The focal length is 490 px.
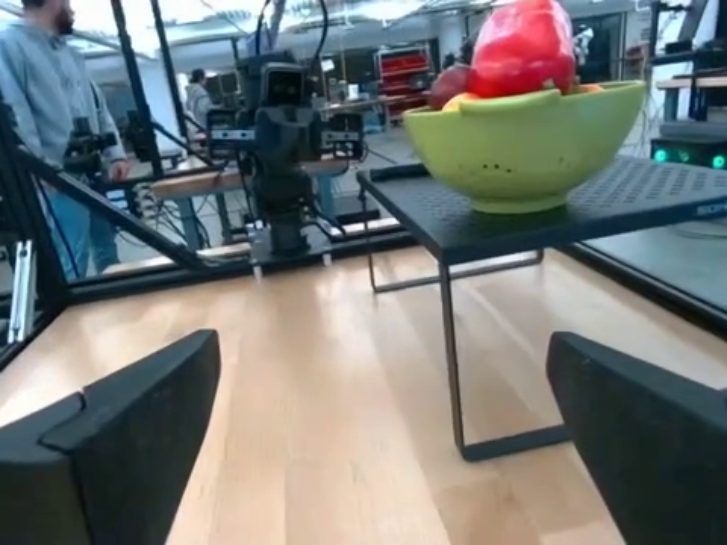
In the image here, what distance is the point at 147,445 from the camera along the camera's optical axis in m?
0.074

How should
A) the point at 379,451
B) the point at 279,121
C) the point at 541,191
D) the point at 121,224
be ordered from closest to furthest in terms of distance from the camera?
the point at 541,191, the point at 379,451, the point at 279,121, the point at 121,224

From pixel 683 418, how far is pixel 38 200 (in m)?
0.798

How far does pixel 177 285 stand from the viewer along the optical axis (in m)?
0.739

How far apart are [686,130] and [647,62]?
854mm

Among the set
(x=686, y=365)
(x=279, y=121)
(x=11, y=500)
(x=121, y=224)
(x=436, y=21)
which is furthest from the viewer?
(x=436, y=21)

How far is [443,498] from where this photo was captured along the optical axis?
0.309 m

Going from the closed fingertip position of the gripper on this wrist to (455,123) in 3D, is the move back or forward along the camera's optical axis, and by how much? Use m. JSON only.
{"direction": "forward", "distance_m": 0.170}

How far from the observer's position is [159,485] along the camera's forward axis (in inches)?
3.10

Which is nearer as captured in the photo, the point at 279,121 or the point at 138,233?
the point at 279,121

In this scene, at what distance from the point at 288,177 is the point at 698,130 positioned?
3.531 m

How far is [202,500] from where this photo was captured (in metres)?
0.329

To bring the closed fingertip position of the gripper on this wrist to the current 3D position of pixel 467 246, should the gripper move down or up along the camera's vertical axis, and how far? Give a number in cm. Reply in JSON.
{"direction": "up", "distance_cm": 3.3}

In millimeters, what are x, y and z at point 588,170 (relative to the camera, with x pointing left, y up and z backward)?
(-133, 61, -296)

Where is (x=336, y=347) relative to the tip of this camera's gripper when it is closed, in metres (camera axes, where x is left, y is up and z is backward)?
(0.034, -0.059, -0.397)

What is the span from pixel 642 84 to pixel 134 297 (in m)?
0.683

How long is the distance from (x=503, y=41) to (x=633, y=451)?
0.843 feet

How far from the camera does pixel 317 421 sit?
39.5 centimetres

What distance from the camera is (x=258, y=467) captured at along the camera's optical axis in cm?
35.3

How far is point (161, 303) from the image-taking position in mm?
688

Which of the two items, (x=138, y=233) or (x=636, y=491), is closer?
(x=636, y=491)

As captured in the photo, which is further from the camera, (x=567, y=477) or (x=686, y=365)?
(x=686, y=365)

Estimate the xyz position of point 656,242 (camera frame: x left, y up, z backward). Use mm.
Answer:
(-1697, 172, -2913)

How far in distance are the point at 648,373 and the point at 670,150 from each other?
387.8cm

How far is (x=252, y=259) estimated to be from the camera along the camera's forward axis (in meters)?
0.733

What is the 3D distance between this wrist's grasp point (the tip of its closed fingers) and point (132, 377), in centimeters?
5.4

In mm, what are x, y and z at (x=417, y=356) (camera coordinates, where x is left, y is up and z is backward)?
(-50, -80, -472)
